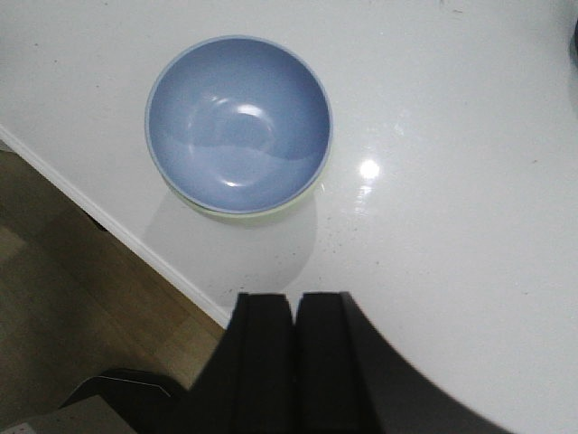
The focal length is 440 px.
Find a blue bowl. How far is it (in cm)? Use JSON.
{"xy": [239, 124], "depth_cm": 38.4}
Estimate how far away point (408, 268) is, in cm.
34.6
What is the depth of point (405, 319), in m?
0.329
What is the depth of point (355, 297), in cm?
33.7
